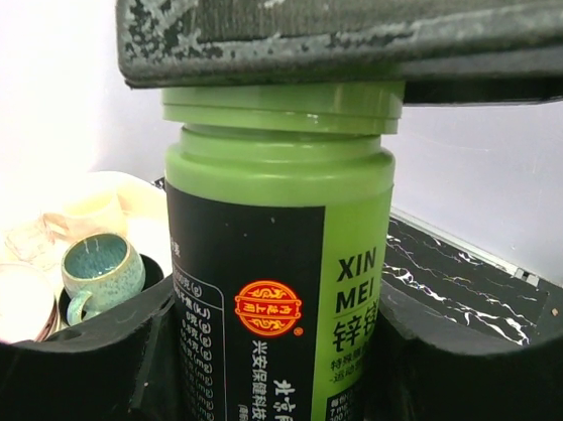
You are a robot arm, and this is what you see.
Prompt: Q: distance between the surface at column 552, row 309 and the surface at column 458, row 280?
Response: 13.9 centimeters

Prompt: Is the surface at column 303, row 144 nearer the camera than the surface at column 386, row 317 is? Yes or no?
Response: yes

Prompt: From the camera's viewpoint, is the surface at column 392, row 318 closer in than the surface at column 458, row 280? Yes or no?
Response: yes

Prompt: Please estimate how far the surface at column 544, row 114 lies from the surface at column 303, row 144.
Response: 61.9 centimeters

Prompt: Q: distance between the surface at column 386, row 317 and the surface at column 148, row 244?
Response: 61.2 centimeters

